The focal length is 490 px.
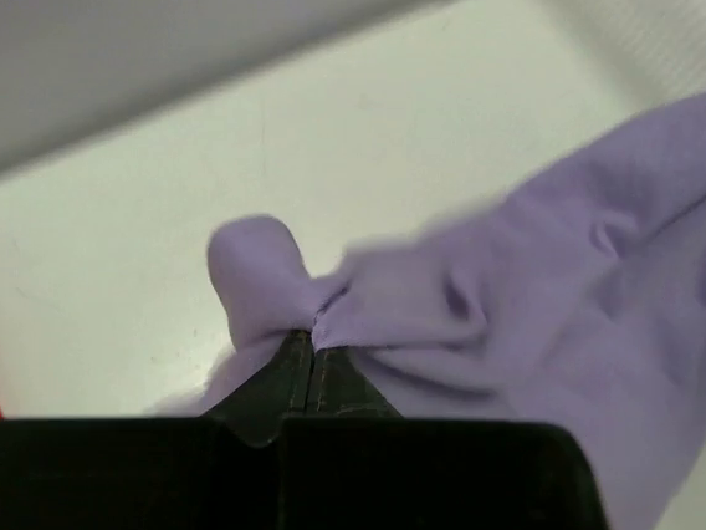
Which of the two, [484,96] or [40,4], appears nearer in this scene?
[40,4]

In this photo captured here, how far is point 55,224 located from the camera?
388mm

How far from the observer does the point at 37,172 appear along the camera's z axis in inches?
15.79

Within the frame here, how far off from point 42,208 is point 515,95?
17.18 inches

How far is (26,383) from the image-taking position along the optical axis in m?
0.35

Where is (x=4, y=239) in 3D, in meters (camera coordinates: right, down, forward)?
(-0.279, -0.021, 0.379)

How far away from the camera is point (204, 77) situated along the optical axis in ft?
1.45

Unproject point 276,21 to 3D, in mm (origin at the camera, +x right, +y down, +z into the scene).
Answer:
(-68, -215, 435)

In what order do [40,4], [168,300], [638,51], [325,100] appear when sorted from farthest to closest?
[638,51], [325,100], [168,300], [40,4]

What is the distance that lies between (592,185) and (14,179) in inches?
17.13

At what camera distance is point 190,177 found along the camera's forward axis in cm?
41.4

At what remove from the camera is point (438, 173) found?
17.38 inches

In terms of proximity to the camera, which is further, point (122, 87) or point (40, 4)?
point (122, 87)

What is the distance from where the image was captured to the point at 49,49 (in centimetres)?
33.9

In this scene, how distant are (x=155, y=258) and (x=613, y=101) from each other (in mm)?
455

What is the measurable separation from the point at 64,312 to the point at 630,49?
0.58m

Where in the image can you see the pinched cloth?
[446,315]

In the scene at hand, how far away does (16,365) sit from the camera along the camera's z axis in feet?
1.15
